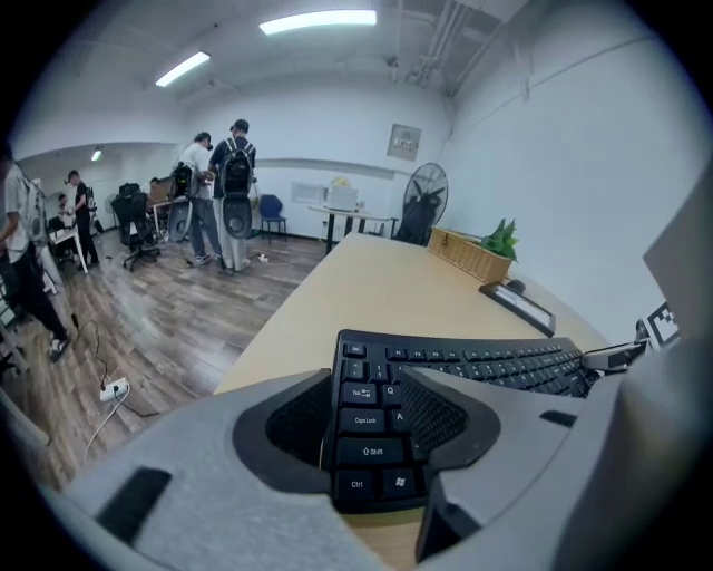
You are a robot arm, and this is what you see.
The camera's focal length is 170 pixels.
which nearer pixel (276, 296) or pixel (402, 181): pixel (276, 296)
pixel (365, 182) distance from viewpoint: 247 cm
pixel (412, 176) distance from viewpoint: 170 cm
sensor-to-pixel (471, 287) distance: 38 cm
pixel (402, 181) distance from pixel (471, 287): 260 cm
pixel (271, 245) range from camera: 250 cm
